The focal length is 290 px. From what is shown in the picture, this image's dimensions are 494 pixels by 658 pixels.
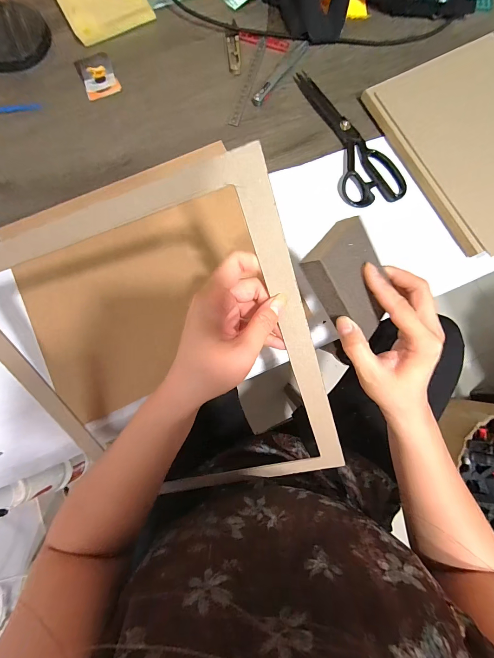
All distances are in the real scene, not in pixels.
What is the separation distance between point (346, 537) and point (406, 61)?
2.148 ft

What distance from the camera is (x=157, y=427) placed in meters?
0.249

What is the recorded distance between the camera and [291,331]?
26.6 cm

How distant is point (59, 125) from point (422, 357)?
0.569 meters

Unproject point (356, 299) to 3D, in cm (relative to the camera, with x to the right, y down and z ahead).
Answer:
(9.7, -2.6, 26.2)

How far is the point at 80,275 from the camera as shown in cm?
39.9

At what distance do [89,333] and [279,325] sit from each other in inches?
10.62

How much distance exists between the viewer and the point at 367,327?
27.0 centimetres

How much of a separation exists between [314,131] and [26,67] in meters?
0.446

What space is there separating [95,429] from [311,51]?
636 mm

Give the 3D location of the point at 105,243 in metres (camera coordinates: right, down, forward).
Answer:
(-0.191, -0.116, 0.398)

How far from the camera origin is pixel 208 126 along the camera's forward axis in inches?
17.22

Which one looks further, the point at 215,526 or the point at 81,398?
the point at 81,398

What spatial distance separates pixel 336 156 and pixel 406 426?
0.385 meters

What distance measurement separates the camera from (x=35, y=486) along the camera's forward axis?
76.5 centimetres

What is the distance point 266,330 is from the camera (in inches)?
9.35

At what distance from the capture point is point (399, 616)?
21.2 cm

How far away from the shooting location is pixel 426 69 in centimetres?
43.3

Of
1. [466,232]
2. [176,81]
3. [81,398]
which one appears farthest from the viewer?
[176,81]

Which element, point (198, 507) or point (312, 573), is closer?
point (312, 573)

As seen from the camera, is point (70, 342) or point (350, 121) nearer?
point (70, 342)

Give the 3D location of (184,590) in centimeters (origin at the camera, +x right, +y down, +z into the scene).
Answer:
(-4.6, 19.5, 21.9)

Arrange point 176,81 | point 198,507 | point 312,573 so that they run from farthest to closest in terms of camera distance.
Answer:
1. point 176,81
2. point 198,507
3. point 312,573
